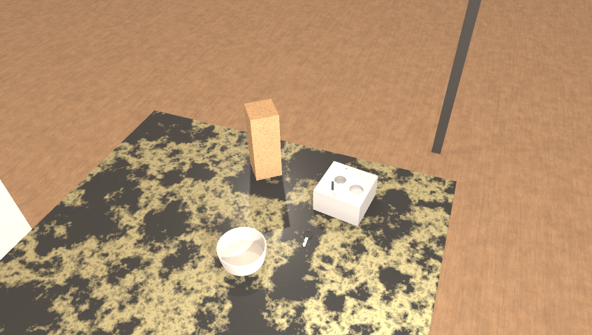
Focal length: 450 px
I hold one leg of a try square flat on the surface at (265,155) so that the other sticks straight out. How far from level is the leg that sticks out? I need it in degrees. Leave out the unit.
0
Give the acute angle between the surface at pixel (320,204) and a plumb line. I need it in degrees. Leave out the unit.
0
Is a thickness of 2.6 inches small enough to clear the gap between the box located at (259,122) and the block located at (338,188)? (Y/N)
Y.
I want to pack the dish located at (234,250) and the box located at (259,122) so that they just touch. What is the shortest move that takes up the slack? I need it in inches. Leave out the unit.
7.7
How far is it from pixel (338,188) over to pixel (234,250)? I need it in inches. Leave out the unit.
11.2
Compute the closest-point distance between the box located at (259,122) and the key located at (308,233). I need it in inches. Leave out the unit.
8.0
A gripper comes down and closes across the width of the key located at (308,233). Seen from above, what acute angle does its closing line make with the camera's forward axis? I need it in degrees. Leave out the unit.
72
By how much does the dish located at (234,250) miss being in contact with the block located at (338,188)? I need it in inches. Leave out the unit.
6.4
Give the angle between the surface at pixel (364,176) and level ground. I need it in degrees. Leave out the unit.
0
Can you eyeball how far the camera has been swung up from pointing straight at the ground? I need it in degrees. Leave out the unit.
47
